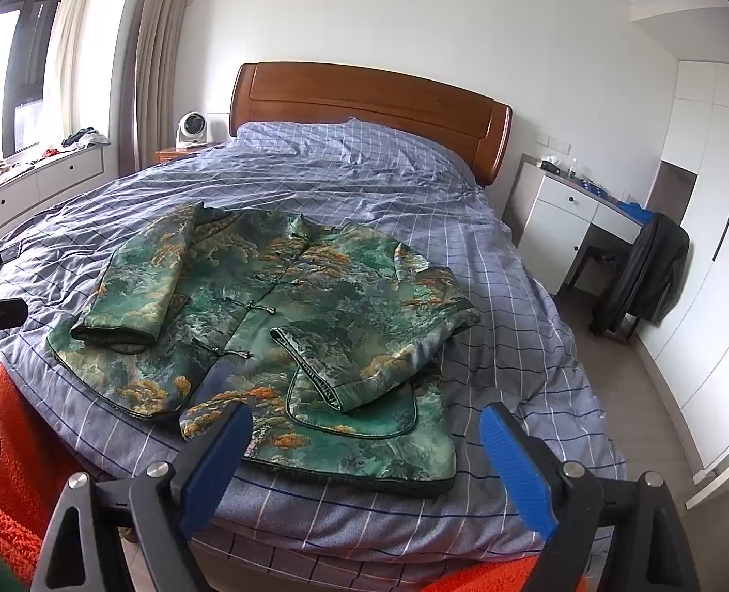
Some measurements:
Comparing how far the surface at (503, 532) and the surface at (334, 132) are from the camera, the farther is the surface at (334, 132).
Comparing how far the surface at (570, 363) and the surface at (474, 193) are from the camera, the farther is the surface at (474, 193).
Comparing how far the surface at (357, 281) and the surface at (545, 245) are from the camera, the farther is the surface at (545, 245).
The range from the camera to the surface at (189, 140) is 1.9 m.
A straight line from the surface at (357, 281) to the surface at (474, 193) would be 1.3 m long.
